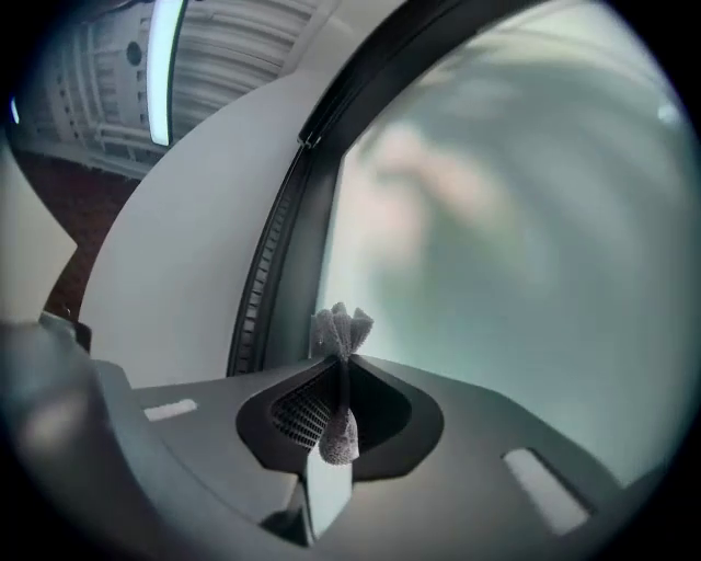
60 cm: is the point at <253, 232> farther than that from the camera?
no

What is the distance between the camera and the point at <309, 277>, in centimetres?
Maybe 22.7 cm.

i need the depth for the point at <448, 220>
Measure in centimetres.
Close to 10.7 cm.

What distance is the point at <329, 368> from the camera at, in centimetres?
9.4 cm from the camera.

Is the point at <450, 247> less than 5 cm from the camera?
no

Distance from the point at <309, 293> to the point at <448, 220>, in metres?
0.182 m

